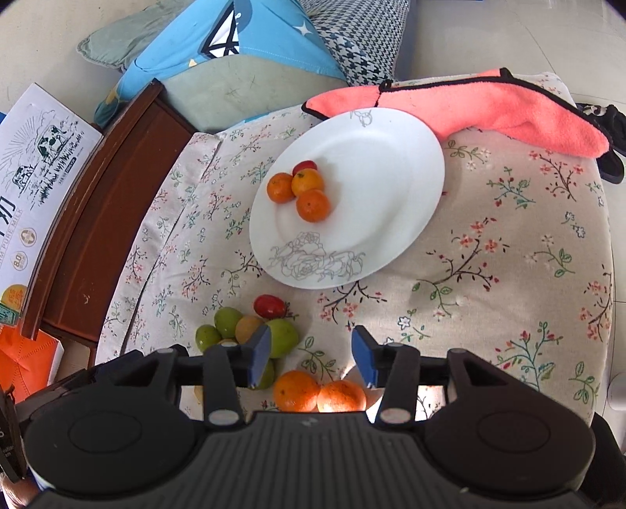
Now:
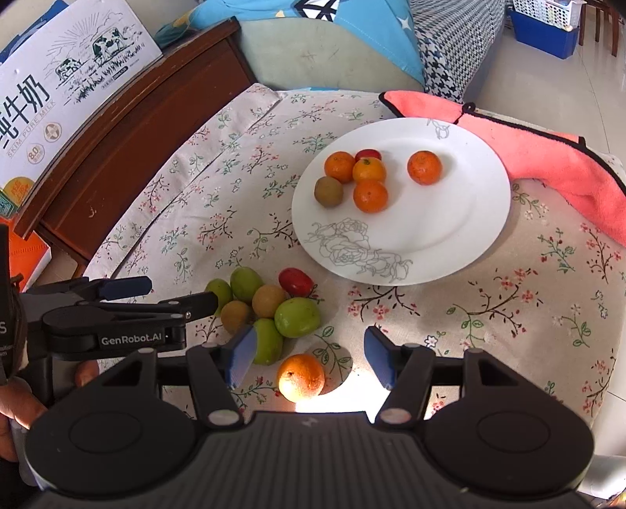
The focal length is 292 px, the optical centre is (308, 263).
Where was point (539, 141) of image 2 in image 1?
[456, 90]
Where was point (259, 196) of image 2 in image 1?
[223, 239]
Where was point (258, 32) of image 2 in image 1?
[181, 86]
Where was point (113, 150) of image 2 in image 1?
[86, 237]
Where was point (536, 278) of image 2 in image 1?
[496, 224]
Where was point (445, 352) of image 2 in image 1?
[421, 328]
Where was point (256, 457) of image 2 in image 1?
on the gripper
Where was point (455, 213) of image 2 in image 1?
[395, 193]
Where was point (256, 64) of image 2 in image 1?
[190, 115]
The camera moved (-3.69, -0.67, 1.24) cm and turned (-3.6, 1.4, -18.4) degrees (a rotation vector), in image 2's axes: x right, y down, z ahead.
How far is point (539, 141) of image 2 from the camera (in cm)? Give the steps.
Match in image 1: (456, 90)
Lens distortion: too large to triangulate
Estimated depth: about 18.1 cm
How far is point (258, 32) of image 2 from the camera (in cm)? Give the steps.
Match in image 1: (181, 86)
Lens distortion: too large to triangulate
Estimated depth: about 38.0 cm
